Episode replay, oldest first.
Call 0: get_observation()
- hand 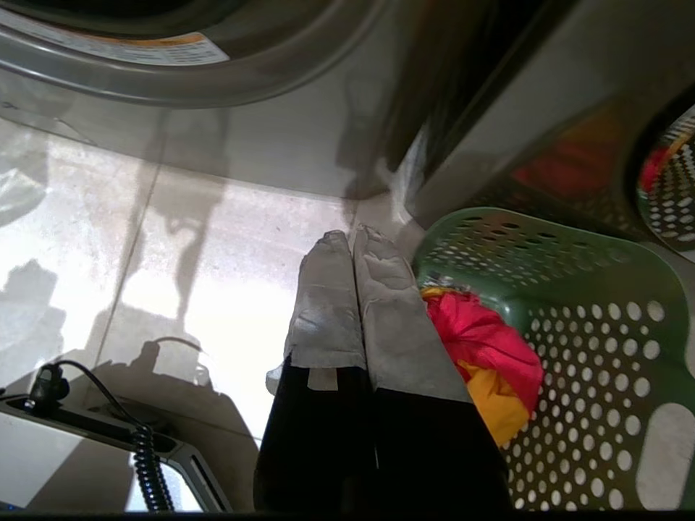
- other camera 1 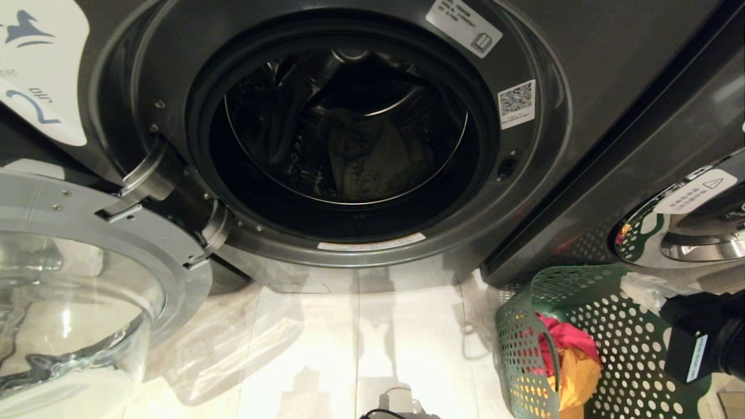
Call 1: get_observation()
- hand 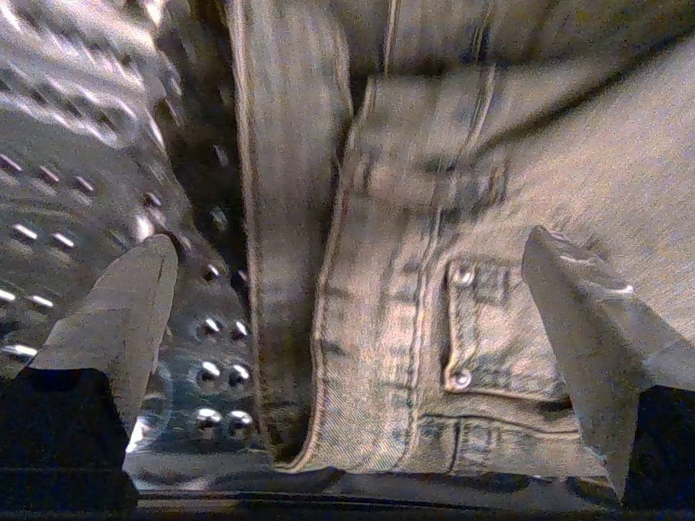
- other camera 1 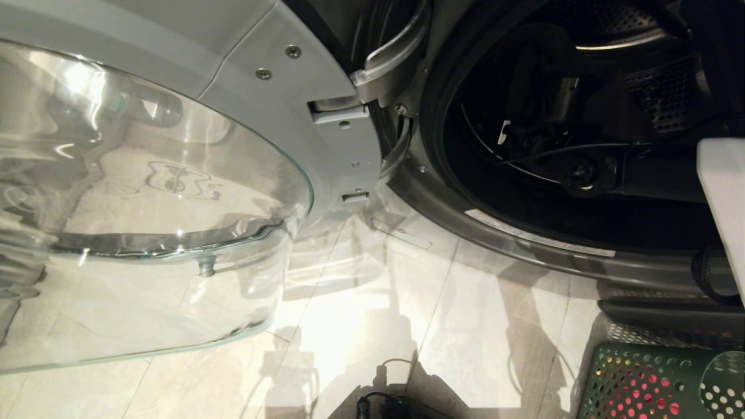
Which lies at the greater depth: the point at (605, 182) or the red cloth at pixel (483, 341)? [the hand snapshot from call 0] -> The red cloth at pixel (483, 341)
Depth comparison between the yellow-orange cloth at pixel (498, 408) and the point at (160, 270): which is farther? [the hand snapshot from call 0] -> The point at (160, 270)
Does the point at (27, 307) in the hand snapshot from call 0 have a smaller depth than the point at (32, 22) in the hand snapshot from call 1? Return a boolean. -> False
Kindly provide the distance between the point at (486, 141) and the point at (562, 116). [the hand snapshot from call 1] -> Roughly 26 millimetres
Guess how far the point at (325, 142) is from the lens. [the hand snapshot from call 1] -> Roughly 149 millimetres
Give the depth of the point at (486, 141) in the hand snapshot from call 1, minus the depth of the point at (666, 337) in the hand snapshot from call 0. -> -304 millimetres
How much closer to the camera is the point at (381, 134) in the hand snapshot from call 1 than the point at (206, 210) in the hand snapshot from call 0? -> 589 millimetres
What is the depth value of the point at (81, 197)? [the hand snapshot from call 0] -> Roughly 723 millimetres
